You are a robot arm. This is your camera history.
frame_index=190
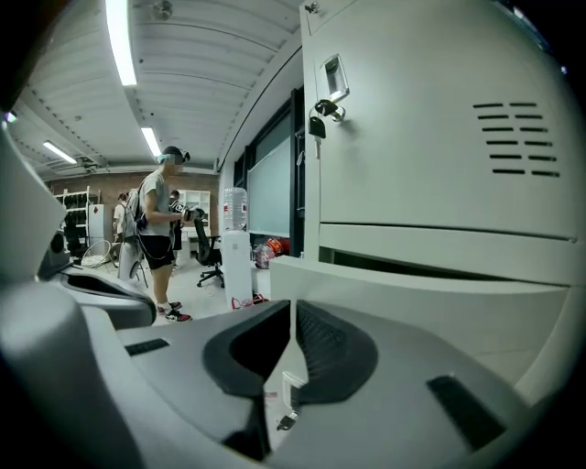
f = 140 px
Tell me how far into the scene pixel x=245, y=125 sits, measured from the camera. 6.8 ft
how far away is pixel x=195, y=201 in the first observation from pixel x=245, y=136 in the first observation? 8.0 ft
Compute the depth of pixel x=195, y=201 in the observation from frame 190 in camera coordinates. 11.6 ft
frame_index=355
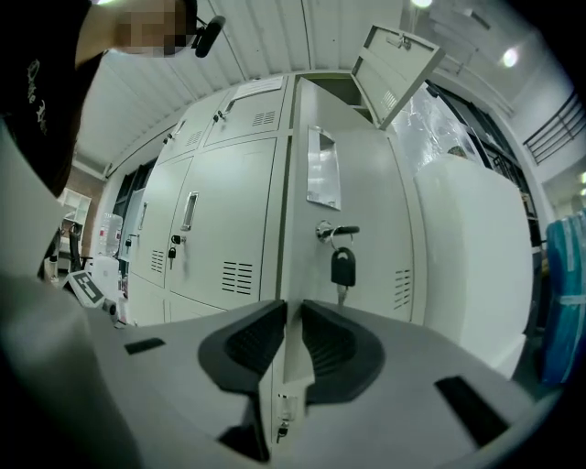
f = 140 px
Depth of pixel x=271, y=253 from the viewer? 0.8 ft
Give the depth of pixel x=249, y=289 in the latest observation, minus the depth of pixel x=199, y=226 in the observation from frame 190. -5.0 ft
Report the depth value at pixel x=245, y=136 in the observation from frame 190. 8.0 ft
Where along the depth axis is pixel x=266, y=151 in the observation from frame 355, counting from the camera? 1.0 ft
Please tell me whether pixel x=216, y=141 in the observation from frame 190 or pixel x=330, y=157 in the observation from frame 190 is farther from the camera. Pixel x=216, y=141 in the observation from frame 190
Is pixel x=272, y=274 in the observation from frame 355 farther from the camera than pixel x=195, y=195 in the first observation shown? No
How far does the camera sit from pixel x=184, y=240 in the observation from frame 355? 1.0 ft
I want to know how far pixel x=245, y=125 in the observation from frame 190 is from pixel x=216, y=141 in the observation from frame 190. 4.1 ft
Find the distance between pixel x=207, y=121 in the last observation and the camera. 1.4 ft
